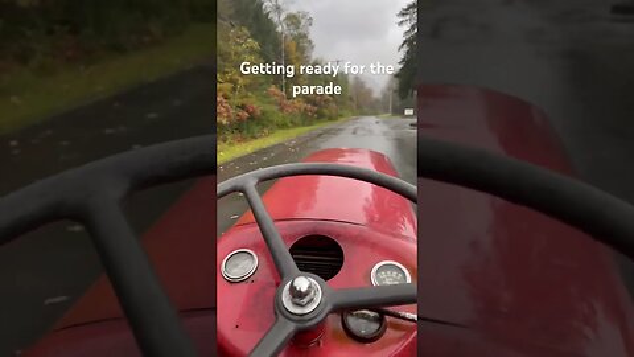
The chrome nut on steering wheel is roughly 1.9 inches across.
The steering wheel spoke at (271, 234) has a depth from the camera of 49.6 inches.
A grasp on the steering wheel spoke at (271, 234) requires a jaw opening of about 0.8 inches.
